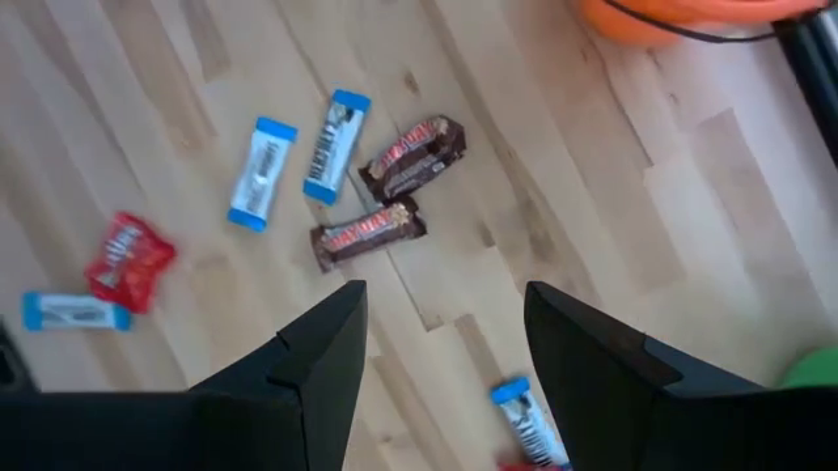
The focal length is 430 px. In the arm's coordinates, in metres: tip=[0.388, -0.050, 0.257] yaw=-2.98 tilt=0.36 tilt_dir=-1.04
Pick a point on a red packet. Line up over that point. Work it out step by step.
Red packet: at (135, 257)
Where the gripper would land: (470, 247)
Error right in the picture: about -0.288 m
Error up in the picture: about -0.010 m
Picture right, in the arm's axes = (cos(yaw), sin(yaw)) = (cos(-2.98), sin(-2.98)) = (-0.987, -0.161)
Picture up, in the arm's axes = (-sin(yaw), cos(yaw)) = (0.161, -0.987)
Move = error right * picture right + error up * picture up = -0.288 * (-0.987, -0.161) + (-0.010) * (0.161, -0.987) = (0.283, 0.056) m
Target = tip + move = (0.388, -0.050) + (0.283, 0.056) = (0.671, 0.006) m
Distance to move = sqrt(0.283^2 + 0.056^2) = 0.288 m
Lined up to begin with (within 0.02 m)? 0.288 >= 0.02, so no
